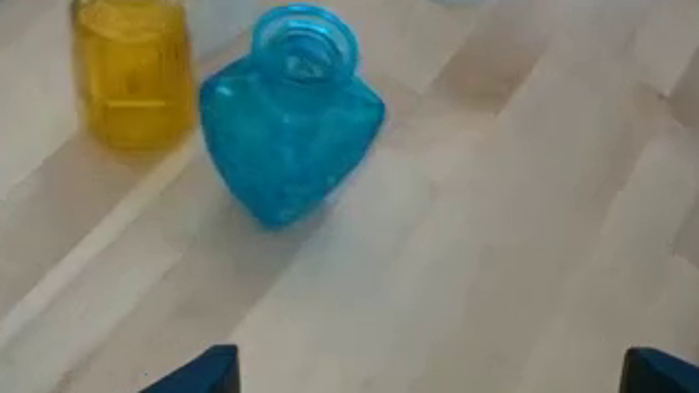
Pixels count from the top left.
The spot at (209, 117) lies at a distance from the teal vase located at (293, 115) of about 44 mm.
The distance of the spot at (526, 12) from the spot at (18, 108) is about 349 mm.
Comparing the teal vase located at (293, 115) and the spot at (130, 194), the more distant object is the spot at (130, 194).
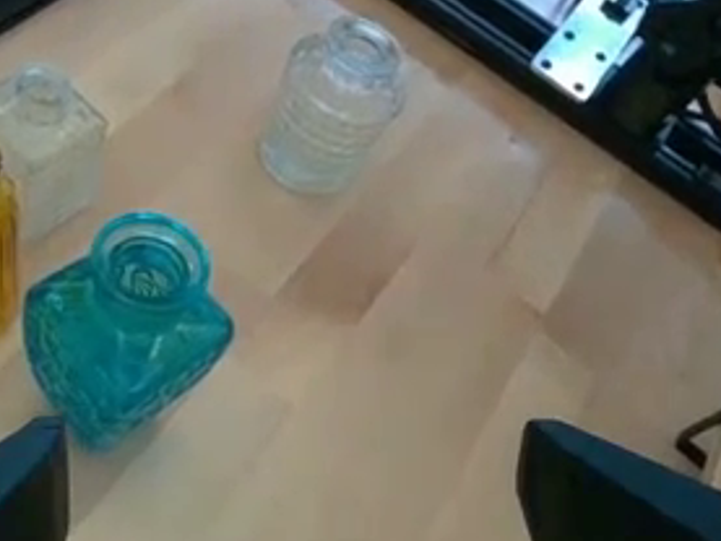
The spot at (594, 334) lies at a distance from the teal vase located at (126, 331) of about 356 mm.
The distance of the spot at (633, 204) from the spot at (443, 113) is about 161 mm.
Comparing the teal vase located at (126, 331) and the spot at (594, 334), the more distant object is the spot at (594, 334).
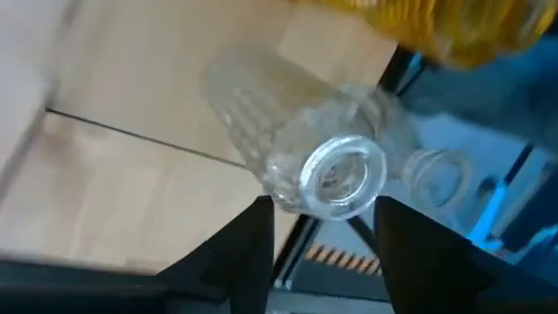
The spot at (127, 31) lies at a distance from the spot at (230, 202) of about 176 mm.
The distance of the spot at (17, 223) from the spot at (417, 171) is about 279 mm.
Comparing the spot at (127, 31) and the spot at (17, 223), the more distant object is the spot at (17, 223).
